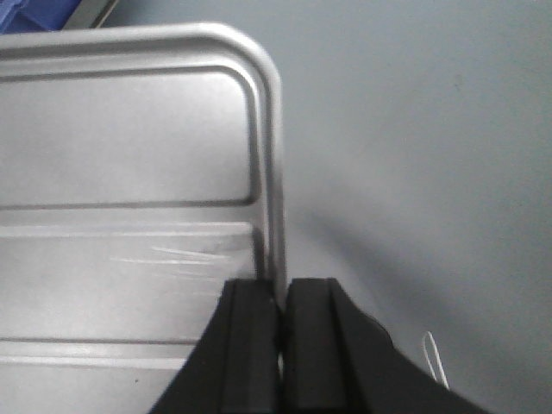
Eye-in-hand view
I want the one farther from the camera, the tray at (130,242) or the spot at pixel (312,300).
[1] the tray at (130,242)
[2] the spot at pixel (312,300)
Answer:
1
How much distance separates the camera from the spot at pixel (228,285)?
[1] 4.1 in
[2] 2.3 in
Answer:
1
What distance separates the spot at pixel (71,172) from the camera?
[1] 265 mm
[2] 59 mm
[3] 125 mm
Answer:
3
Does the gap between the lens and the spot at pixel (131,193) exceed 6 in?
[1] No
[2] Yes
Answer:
1
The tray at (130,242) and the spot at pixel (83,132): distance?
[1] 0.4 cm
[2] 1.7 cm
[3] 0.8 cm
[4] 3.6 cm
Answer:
4
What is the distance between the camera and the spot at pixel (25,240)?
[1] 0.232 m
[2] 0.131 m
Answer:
2
